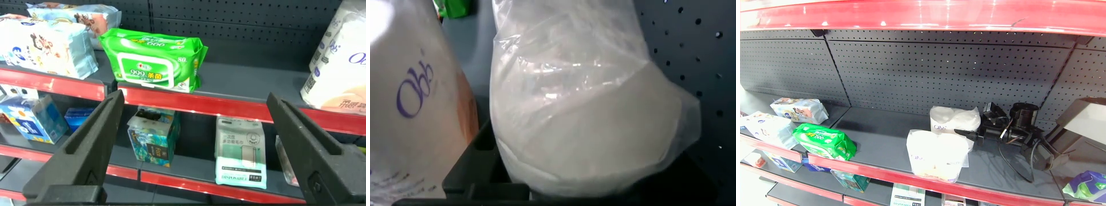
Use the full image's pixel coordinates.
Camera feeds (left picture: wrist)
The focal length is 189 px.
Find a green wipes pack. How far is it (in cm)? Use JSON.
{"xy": [154, 57], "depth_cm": 34.8}
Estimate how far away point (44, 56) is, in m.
0.417
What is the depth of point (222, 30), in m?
0.598
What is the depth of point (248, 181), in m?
0.646
